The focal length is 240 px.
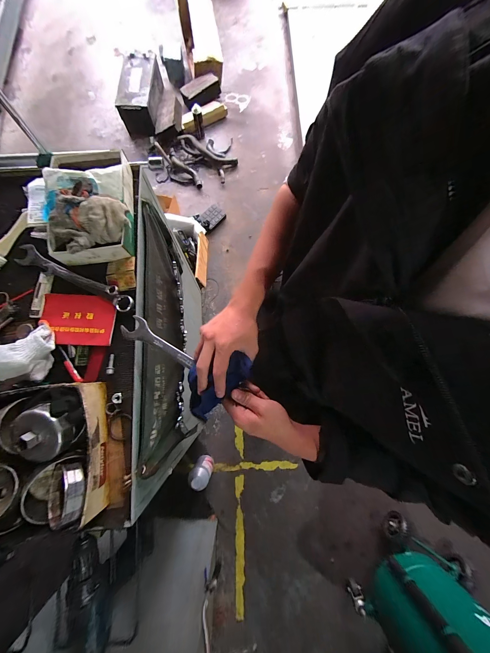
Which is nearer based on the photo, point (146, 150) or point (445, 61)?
point (445, 61)

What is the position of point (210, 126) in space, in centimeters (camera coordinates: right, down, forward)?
(-25.0, -144.1, 171.1)

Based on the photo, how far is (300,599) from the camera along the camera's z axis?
4.043ft

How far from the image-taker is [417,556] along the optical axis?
3.655 ft

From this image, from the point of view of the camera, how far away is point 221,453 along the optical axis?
4.436 ft

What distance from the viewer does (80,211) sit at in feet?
1.394

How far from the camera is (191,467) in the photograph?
50.74 inches

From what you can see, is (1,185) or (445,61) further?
(1,185)

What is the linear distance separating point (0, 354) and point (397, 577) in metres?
1.605

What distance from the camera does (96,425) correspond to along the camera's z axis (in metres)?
0.372

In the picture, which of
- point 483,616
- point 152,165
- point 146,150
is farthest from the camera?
point 146,150

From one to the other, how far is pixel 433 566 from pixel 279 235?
5.295 ft

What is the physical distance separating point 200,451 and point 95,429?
1.093 m

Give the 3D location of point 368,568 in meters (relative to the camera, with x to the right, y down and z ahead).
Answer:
(0.602, 1.186, 1.164)

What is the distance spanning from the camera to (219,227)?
5.161ft

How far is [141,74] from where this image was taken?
1.686 metres

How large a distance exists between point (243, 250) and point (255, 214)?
0.867ft

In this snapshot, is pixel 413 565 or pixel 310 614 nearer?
pixel 413 565

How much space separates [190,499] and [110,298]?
128.7 centimetres

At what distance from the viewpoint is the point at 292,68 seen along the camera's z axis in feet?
6.517

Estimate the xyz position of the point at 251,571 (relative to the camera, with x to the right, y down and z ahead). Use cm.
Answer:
(3.3, 125.3, 121.4)

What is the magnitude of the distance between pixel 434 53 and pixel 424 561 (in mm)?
1728

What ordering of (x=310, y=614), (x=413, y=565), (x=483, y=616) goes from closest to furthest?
(x=483, y=616) < (x=413, y=565) < (x=310, y=614)
